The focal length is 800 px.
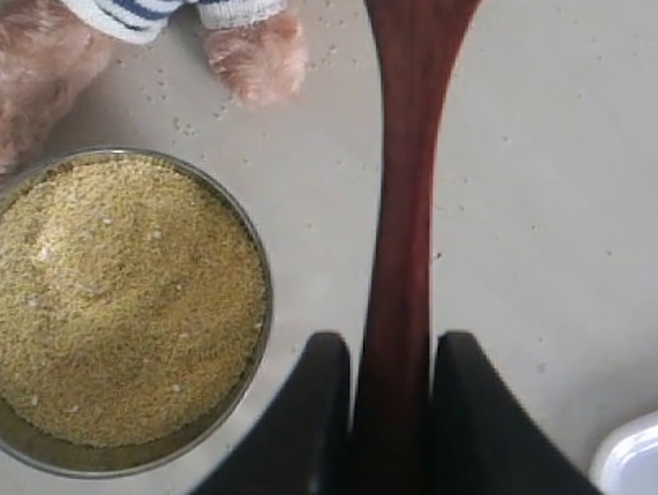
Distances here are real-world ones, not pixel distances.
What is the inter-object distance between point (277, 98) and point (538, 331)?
0.18 metres

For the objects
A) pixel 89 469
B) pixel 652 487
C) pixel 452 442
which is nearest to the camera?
pixel 452 442

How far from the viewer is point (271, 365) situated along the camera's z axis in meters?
0.41

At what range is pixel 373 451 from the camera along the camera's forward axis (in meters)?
0.10

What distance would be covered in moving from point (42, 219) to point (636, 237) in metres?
0.29

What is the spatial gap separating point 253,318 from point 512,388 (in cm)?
13.8

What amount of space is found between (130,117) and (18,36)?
70 mm

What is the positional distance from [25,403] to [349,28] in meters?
0.24

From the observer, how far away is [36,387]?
371mm

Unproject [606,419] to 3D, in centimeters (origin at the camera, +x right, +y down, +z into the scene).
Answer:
(14.0, 8.6, 40.3)

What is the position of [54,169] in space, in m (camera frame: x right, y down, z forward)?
(-0.119, -0.035, 0.360)

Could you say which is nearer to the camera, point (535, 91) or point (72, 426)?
point (72, 426)

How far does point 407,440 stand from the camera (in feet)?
0.33

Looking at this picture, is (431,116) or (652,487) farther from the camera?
(652,487)

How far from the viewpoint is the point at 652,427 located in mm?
394

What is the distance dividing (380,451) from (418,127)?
42 millimetres

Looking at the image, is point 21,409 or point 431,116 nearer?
point 431,116

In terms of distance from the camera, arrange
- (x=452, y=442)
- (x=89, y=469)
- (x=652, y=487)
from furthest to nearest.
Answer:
(x=652, y=487) → (x=89, y=469) → (x=452, y=442)

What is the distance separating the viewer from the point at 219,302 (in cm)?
36.9

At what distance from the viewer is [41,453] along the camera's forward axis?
1.162 feet

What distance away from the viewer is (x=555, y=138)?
411mm

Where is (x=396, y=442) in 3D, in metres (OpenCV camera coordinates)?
(0.008, 0.024, 0.100)

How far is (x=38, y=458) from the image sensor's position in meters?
0.35
